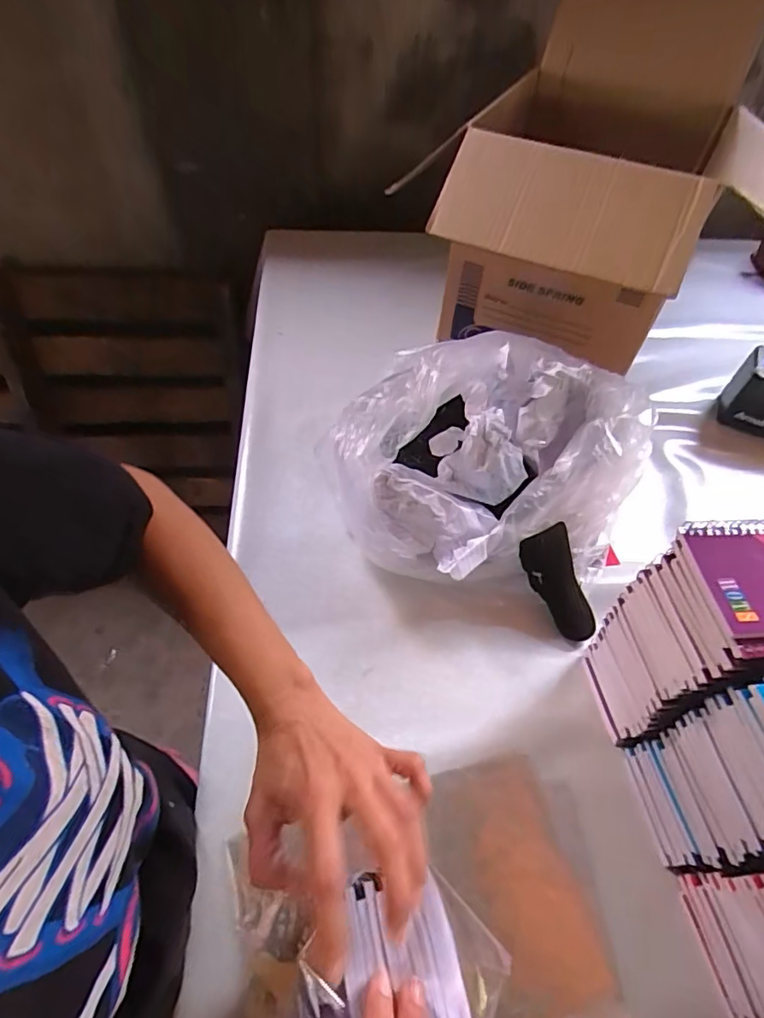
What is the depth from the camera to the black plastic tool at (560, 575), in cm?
54.1
